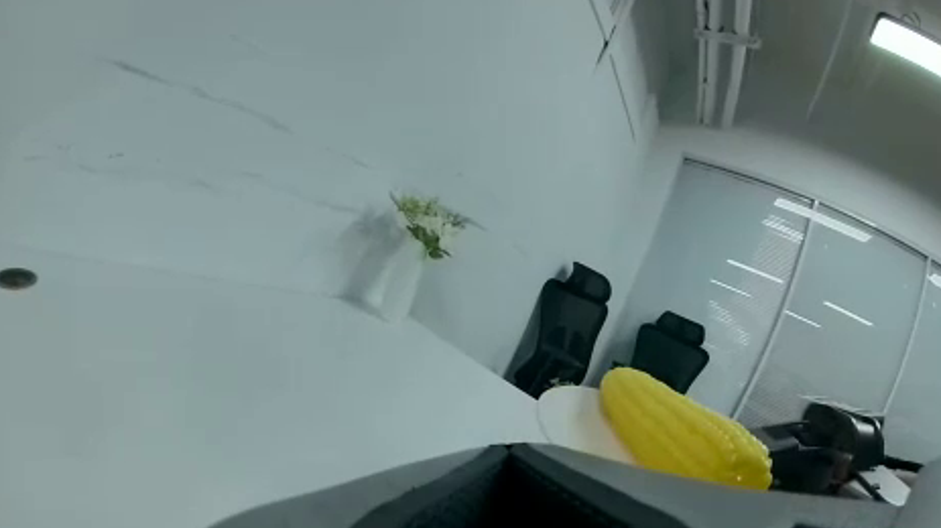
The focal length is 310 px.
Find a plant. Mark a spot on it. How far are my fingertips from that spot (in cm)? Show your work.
Where the fingertips would meet: pixel (522, 439), depth ≈ 11.0 cm
Plant: pixel (427, 220), depth ≈ 68.6 cm
Ahead = object depth - fingertip depth = 68.6 - 11.0 = 57.6 cm
Right of the fingertips ≈ -17.7 cm
Down from the fingertips ≈ -23.5 cm
Straight-line distance = √(ahead² + right² + down²) = √(57.6² + (-17.7)² + (-23.5)²) = 64.7 cm
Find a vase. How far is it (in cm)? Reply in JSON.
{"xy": [391, 275], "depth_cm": 73.1}
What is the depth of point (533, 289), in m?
1.623
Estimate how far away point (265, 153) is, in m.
0.474
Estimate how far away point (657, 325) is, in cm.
217.8
